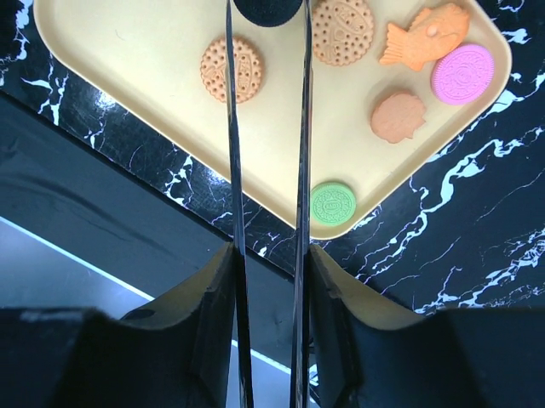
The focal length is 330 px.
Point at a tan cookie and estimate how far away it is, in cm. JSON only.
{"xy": [343, 25], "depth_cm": 23.5}
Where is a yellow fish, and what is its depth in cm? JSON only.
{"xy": [438, 30], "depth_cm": 23.1}
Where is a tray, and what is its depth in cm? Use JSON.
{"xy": [137, 48], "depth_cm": 25.4}
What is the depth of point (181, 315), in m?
0.072
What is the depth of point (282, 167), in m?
0.302
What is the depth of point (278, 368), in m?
0.448
